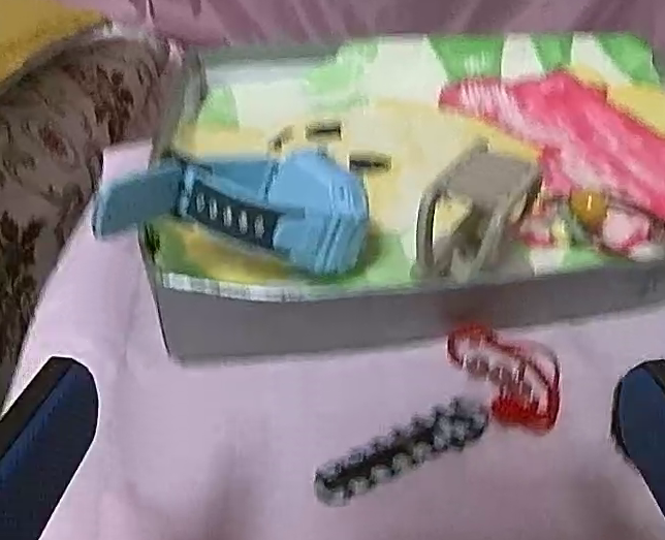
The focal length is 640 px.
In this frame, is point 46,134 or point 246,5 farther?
point 246,5

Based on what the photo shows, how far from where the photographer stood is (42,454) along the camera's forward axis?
0.087 metres

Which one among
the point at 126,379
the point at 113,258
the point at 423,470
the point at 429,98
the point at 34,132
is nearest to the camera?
the point at 423,470

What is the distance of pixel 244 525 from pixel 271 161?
14.6 cm

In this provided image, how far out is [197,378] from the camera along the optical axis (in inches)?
8.36

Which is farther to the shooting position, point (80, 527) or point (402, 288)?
point (402, 288)

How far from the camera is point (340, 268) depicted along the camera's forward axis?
240mm

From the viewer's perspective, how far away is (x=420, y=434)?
0.634ft

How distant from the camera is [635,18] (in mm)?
1276

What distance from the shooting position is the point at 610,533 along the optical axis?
163 mm

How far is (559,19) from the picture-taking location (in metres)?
1.273

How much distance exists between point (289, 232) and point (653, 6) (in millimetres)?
1416

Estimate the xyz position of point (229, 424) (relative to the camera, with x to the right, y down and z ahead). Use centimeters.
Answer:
(-3.3, 5.0, 19.8)

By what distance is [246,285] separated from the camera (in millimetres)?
247

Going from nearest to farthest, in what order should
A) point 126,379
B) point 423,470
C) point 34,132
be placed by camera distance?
1. point 423,470
2. point 126,379
3. point 34,132

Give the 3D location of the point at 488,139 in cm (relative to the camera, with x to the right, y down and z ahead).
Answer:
(9.2, -7.6, 36.1)

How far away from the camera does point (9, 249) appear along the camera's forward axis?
521mm

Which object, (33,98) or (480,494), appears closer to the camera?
(480,494)

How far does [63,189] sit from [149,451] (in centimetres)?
50.4

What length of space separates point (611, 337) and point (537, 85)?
0.239m

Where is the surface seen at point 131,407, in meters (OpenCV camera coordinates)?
(-0.066, 0.047, 0.200)

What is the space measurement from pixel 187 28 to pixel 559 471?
1.297 m
